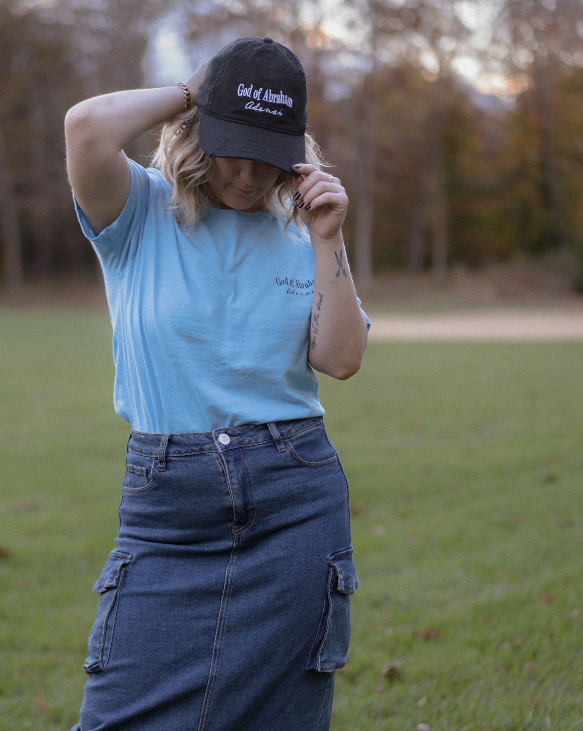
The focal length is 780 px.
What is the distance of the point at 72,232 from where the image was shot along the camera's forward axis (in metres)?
44.7

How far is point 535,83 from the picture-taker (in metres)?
35.9

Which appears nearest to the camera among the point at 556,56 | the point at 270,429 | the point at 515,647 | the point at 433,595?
the point at 270,429

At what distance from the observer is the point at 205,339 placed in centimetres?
189

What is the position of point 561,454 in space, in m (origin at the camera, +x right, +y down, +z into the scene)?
(2.35, 0.78, 6.84)

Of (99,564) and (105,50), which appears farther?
(105,50)

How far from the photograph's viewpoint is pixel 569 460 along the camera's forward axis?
21.8ft

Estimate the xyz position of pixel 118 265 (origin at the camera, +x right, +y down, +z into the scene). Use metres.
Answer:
(-0.44, -0.25, 1.99)

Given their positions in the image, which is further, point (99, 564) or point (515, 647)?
point (99, 564)

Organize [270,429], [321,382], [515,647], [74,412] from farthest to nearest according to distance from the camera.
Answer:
[321,382] > [74,412] > [515,647] > [270,429]

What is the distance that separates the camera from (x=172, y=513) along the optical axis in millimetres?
1882

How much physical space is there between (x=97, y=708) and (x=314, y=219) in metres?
1.28

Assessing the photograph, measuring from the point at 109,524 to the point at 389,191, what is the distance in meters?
37.9

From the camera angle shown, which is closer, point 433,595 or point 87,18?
point 433,595

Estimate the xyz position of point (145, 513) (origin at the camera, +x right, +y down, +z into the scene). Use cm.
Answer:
(-36, 36, 191)

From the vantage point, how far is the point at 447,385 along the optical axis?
1132 centimetres

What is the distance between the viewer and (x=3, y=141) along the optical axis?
38500mm

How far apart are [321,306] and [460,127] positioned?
40785 mm

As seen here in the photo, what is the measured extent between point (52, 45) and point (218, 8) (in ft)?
33.5

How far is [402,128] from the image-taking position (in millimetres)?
38469

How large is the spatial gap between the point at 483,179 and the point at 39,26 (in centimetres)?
2286

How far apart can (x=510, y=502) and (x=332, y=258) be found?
162 inches

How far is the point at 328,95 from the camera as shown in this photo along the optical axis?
3622 cm
